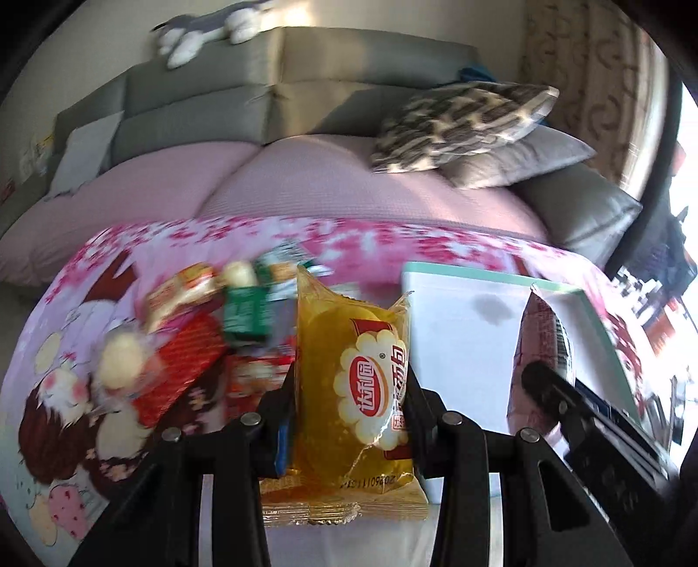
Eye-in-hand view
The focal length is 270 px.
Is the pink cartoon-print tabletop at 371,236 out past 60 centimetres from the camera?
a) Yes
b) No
b)
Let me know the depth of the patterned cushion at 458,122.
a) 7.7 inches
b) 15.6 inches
b)
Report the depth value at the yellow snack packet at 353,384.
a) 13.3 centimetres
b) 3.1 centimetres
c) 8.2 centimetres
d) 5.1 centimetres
c)
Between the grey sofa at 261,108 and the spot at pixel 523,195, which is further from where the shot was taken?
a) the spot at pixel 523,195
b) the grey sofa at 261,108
b)
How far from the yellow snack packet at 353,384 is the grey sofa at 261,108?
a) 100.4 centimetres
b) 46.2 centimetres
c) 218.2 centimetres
a)
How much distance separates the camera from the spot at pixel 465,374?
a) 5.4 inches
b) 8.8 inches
b)
